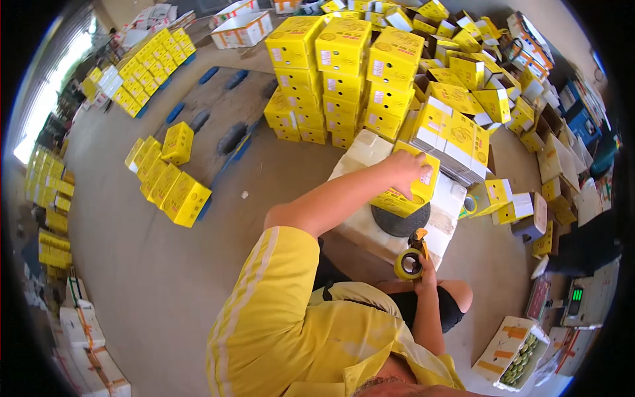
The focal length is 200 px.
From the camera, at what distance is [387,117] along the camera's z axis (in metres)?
0.74

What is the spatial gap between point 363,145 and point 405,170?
417 millimetres

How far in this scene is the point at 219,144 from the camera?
3.535 ft

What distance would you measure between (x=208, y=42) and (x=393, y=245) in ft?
9.33

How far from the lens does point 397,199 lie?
1.972 feet

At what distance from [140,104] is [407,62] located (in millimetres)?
2285

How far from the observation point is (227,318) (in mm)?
183

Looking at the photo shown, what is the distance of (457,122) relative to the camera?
71.2 cm

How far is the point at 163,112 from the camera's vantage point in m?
1.25

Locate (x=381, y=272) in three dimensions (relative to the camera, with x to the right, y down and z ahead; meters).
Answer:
(0.304, 0.363, 0.880)

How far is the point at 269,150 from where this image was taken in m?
1.19

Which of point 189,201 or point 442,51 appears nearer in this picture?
point 189,201

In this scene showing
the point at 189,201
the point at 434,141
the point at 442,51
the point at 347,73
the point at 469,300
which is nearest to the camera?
the point at 469,300

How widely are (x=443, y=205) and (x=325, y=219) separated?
24.49 inches

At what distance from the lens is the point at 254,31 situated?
1.43 m

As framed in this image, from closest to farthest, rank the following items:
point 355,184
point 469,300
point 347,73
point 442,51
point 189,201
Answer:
point 355,184 → point 469,300 → point 347,73 → point 189,201 → point 442,51

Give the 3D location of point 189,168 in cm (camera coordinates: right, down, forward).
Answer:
(-79.1, -17.4, 106.5)

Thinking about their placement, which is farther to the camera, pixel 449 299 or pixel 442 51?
pixel 442 51

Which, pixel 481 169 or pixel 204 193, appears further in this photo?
pixel 204 193

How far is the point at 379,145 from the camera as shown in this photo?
2.772ft

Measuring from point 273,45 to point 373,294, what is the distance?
2.811 feet

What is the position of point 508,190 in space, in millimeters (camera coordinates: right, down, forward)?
(1037, -32, 730)

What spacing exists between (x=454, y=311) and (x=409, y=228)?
1.169 feet
